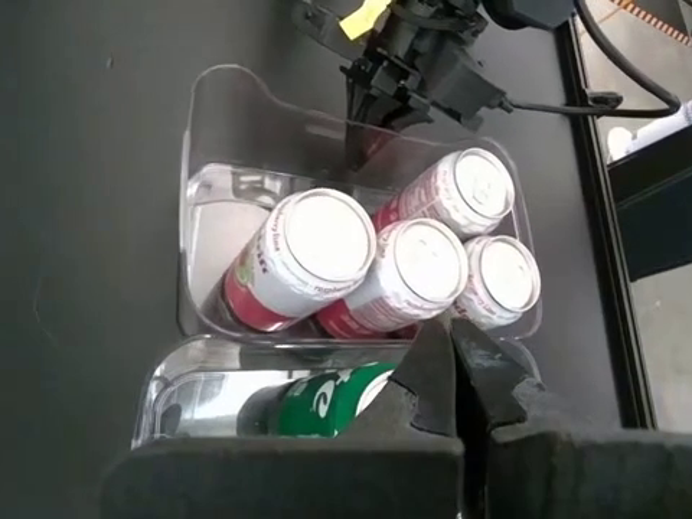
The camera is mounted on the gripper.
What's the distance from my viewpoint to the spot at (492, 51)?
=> about 0.600 m
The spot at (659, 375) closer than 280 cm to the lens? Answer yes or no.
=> yes
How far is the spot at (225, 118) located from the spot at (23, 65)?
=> about 0.134 m
